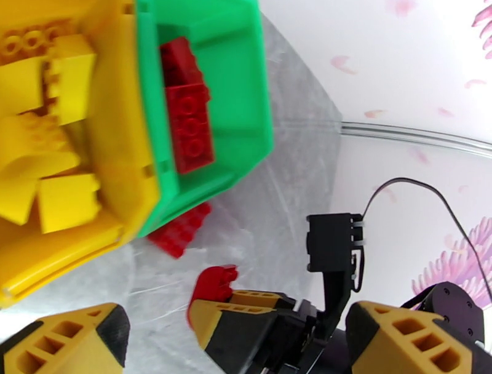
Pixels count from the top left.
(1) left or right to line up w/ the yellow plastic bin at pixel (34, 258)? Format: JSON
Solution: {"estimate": "left"}
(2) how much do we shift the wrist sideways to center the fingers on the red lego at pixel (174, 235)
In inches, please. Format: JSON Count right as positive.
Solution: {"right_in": -2.3}
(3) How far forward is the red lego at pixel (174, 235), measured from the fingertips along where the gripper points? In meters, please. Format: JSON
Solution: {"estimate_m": 0.125}
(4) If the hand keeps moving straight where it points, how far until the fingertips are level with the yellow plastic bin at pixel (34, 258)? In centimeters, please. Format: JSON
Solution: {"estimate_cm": 2.4}
